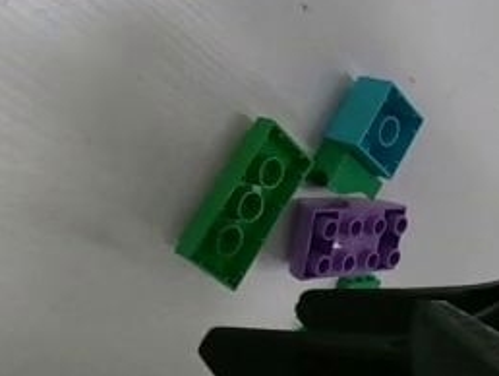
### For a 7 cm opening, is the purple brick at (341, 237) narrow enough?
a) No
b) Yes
b

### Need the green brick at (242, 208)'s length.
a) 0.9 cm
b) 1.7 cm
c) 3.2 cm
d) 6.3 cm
d

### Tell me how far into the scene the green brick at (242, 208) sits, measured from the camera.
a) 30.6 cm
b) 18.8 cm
a

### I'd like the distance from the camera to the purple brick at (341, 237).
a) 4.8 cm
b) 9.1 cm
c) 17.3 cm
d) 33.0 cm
d

